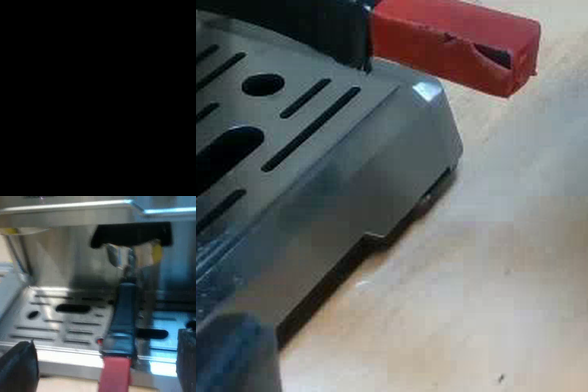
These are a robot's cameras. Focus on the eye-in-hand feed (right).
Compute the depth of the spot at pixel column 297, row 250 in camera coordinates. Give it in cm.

36.0 centimeters

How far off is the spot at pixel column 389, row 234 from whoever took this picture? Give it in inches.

16.8 inches

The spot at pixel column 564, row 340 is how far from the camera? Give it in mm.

373 millimeters

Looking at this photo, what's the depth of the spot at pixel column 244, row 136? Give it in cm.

40.2 centimeters

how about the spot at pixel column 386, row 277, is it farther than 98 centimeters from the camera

no

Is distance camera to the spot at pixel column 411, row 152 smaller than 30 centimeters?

no

